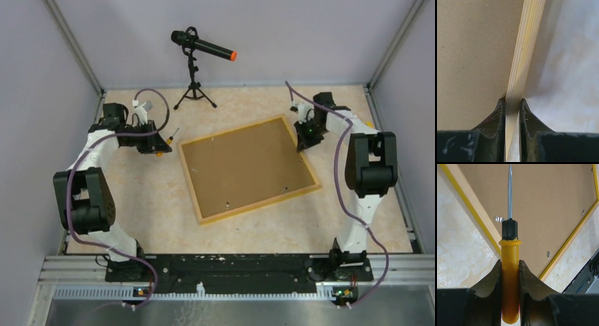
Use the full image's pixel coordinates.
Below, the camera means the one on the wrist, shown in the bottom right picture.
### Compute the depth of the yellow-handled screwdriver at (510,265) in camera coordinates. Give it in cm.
11.9 cm.

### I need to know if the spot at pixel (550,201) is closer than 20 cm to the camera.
No.

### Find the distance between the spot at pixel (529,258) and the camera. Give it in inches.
13.4 in.

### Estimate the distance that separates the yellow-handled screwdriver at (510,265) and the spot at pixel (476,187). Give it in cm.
16.8 cm.

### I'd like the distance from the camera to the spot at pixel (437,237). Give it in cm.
20.8 cm.

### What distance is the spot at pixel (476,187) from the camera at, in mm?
232 mm.

